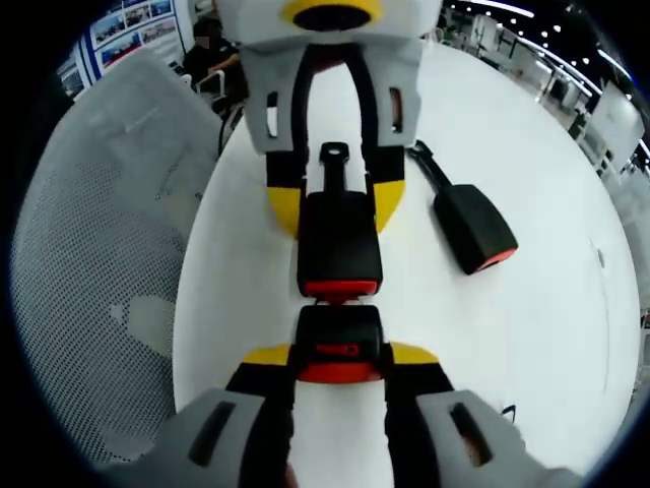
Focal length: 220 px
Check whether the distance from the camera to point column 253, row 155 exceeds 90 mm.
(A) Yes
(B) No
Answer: A
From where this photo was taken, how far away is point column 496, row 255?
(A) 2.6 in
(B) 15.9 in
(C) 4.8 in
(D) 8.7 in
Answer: C
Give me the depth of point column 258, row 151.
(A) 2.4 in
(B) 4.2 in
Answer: B
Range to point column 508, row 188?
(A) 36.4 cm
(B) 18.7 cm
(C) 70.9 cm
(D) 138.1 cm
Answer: B
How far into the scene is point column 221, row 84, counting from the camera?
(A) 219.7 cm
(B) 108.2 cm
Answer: B
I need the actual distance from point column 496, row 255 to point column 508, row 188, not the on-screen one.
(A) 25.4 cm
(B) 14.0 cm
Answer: B
